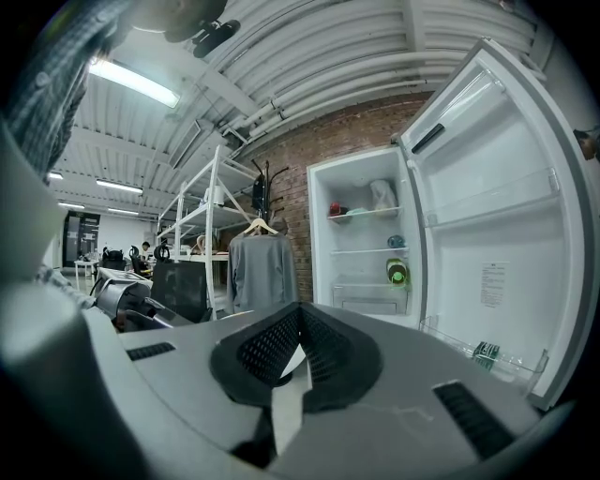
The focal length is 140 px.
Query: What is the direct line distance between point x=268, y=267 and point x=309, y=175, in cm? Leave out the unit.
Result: 58
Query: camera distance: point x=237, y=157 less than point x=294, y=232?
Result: No
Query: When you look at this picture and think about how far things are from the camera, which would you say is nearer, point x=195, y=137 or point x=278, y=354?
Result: point x=278, y=354
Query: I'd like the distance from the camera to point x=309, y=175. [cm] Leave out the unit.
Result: 70
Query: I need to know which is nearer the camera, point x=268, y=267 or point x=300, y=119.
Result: point x=268, y=267
